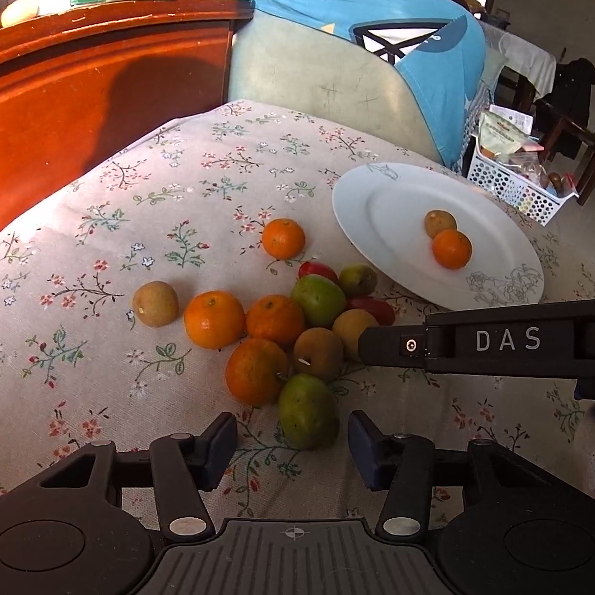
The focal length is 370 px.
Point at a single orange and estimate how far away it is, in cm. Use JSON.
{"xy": [283, 238], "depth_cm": 24.0}
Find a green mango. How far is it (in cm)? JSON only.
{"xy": [309, 410], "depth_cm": 16.1}
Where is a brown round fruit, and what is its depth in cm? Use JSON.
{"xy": [319, 353], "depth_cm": 18.2}
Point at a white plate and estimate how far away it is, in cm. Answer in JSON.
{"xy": [358, 200], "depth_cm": 30.0}
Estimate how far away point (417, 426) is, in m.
0.186
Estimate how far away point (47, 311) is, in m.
0.195
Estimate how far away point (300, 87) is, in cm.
40.7
